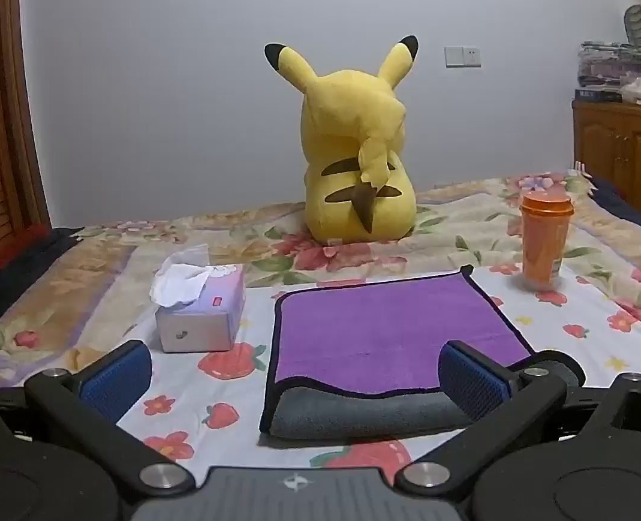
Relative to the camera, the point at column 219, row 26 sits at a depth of 1.64 m.
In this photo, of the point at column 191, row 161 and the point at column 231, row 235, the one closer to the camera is the point at column 231, row 235.
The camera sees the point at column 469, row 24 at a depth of 1.70 m.
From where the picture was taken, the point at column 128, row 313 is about 0.66 m away.
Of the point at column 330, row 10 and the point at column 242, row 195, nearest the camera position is the point at column 330, row 10.
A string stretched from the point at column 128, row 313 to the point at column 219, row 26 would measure 1.44 m.
